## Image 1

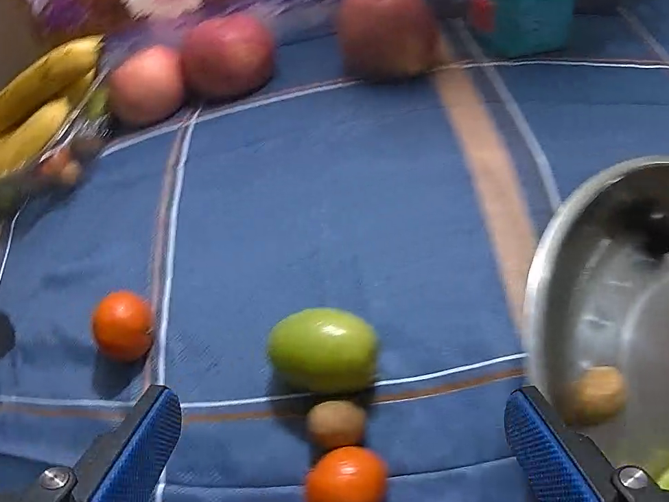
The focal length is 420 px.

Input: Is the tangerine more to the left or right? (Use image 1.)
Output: left
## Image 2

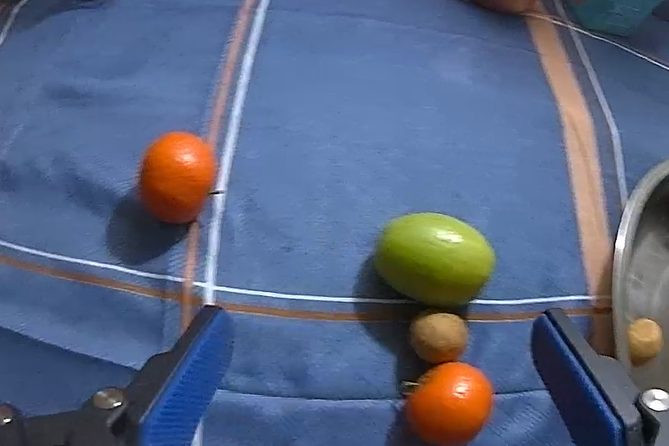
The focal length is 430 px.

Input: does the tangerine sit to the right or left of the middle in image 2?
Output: right
